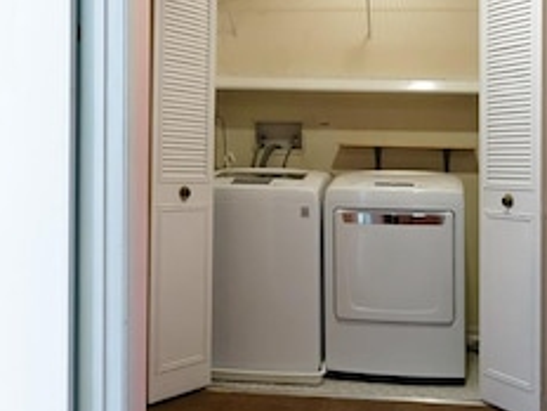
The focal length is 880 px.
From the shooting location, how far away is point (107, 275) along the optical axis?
234 cm

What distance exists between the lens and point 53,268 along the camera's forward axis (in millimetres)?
2338

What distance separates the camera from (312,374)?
14.1 ft

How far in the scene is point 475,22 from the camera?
5.26 m

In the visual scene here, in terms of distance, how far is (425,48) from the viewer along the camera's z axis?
17.5 ft

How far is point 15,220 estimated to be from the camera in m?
2.36

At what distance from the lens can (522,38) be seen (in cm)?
359

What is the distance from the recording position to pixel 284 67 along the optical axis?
17.9 ft

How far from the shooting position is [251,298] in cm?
437

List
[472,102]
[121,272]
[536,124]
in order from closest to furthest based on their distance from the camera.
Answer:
[121,272], [536,124], [472,102]

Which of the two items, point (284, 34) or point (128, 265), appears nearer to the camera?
point (128, 265)

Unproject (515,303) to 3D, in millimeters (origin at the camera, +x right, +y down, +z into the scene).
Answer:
(1015, 409, 3587)

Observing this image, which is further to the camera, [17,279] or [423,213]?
[423,213]

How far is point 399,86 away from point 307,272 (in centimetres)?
130

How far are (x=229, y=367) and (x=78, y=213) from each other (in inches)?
85.9

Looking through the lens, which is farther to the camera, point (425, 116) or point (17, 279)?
point (425, 116)

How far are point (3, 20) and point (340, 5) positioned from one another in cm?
331

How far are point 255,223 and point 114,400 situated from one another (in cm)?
212

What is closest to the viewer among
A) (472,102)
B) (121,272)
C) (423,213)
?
(121,272)

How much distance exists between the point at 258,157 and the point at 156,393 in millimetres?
2007

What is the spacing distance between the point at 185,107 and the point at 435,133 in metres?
1.90

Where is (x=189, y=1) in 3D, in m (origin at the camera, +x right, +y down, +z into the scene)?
(-0.36, -0.90, 4.09)

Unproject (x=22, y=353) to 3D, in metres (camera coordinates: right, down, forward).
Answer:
(-0.66, 0.39, 2.35)
